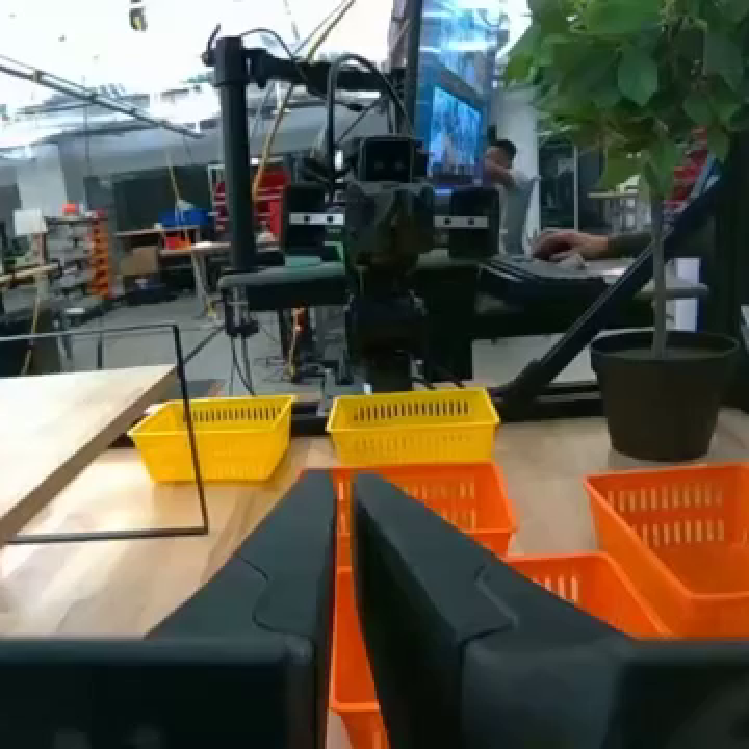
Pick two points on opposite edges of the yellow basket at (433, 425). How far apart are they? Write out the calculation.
True size ≈ 15.5 cm
Opposite edges: (327, 429), (496, 425)
Size in the image = √((496 - 327)² + (429 - 425)²) = 169 px
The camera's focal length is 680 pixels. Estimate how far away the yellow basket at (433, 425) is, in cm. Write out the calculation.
Depth = focal length · true size / size in the image = 680 · 15.5 / 169 = 62.4 cm
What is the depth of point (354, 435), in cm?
63.5
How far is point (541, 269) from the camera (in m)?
1.130
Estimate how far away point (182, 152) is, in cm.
452.0
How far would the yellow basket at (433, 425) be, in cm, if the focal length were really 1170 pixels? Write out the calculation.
Depth = focal length · true size / size in the image = 1170 · 15.5 / 169 = 107.3 cm
